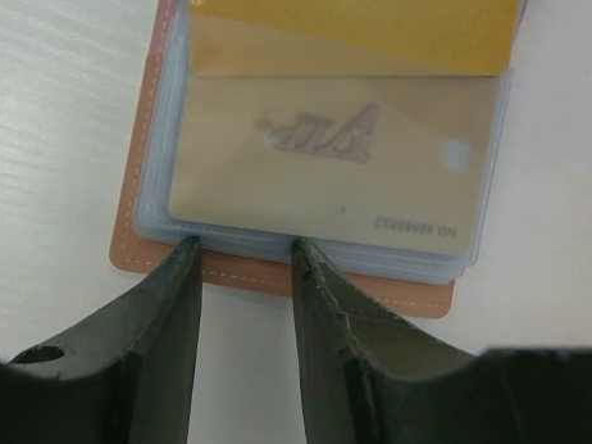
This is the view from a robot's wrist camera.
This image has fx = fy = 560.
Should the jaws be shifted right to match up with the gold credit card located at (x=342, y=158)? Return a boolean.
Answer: True
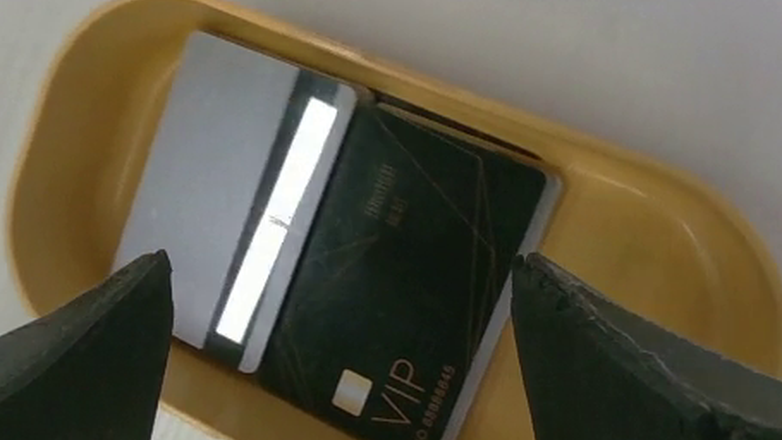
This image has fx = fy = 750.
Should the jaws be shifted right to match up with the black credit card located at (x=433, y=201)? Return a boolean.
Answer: True
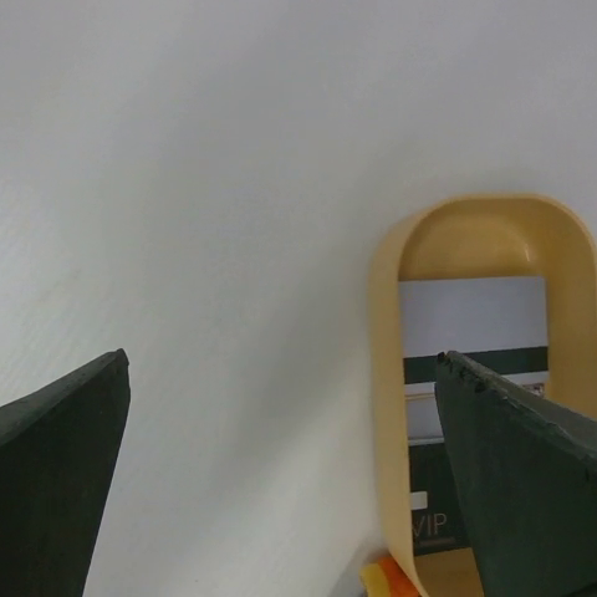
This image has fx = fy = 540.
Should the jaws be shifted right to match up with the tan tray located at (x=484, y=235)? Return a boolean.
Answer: True
